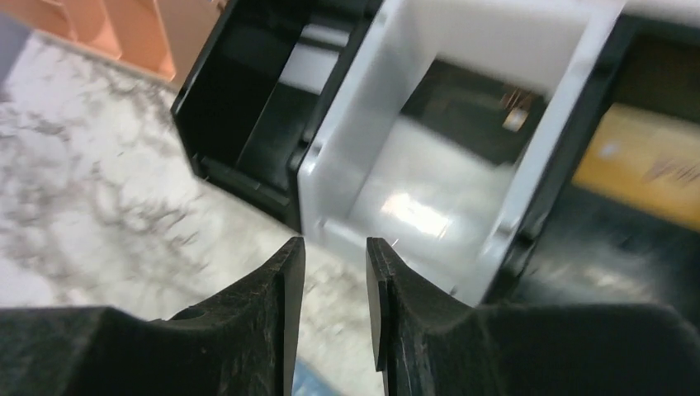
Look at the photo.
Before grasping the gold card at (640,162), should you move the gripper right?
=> yes
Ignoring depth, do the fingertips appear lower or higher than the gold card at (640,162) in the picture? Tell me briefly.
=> In the picture, the fingertips appear lower than the gold card at (640,162).
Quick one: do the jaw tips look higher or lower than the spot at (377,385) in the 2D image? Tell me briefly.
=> The jaw tips are higher in the 2D image.
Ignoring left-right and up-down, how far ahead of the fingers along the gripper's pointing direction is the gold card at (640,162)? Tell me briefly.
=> Approx. 7.3 cm.
